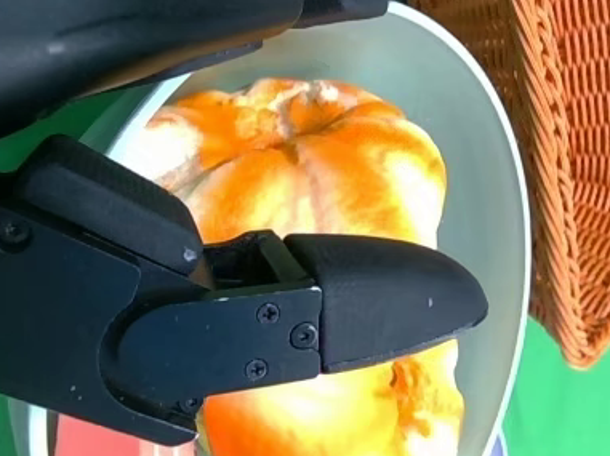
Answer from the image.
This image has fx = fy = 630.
Question: Less than 15 cm between the lens and the point at (8, 440)? Reply YES or NO.
Answer: NO

Question: checking depth order, the point at (569, 36) or the point at (516, 196) nearer the camera?
Answer: The point at (516, 196) is closest.

Question: distance from camera to the point at (122, 202), in cm? A rough figure will do.
Answer: 8 cm.

Question: the point at (72, 306) further from lens than the point at (556, 399)
Reply YES or NO.
Answer: NO

Question: What is the true 3D distance from the point at (60, 207) to the point at (8, 440), in cm? A rough figure will do.
Answer: Best guess: 18 cm.

Question: I'd like the distance from the camera to the point at (60, 207). (in cm) A rough figure will do.
Answer: Roughly 8 cm.

